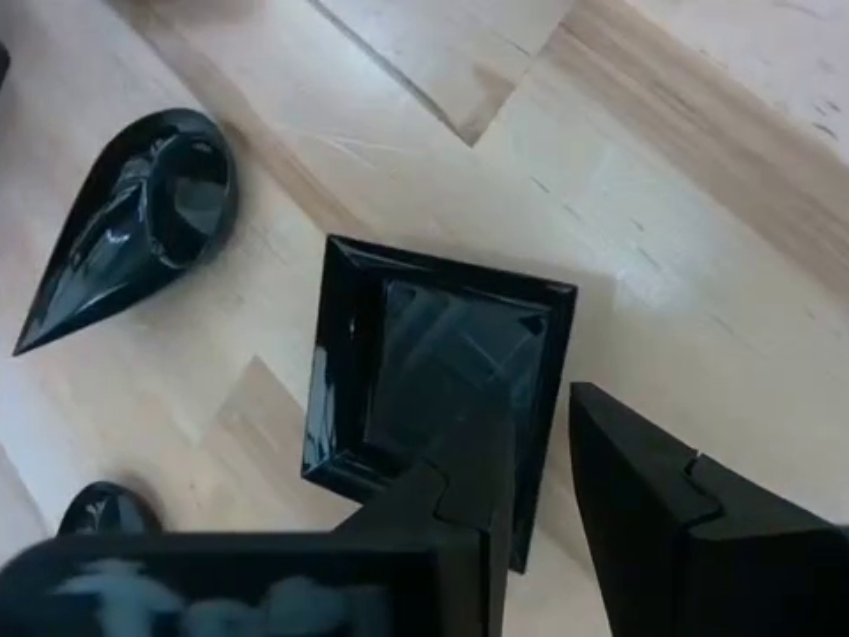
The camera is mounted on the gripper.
Query: How far up or down in the gripper frame must the TCP shift to be aligned with the teardrop plate located at (128, 223)? Answer in cm. Digits only. Positive means up.
Result: +2.2
Query: how far till the fingertips are even with the small square plate located at (430, 370)
Answer in cm. Digits only.
Result: 3.2
Query: In the direction the fingers point, how far is the teardrop plate located at (128, 223) ahead of the jaws? Answer in cm. Digits only.
Result: 6.8
Query: Right or left: which way to slide the gripper toward the small square plate located at (430, 370)?
Result: left
